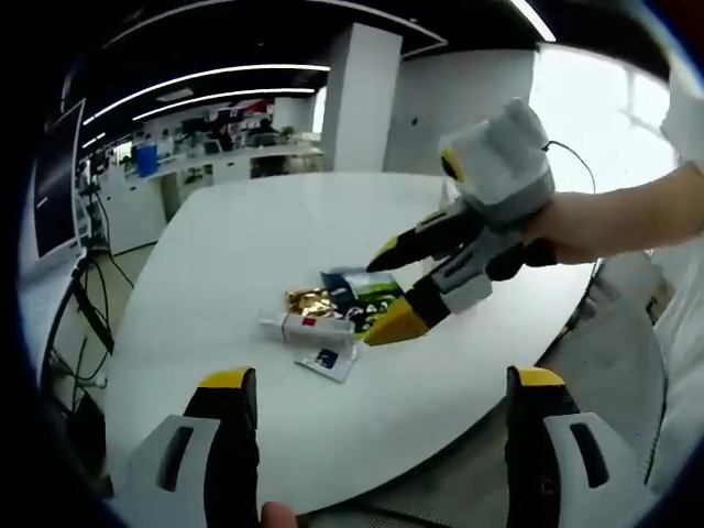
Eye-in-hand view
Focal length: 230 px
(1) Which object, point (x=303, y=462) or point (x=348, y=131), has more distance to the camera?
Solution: point (x=348, y=131)
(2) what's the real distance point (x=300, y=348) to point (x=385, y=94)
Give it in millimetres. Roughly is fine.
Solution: ~3100 millimetres
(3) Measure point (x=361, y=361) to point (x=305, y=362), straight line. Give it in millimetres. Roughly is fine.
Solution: ~65 millimetres
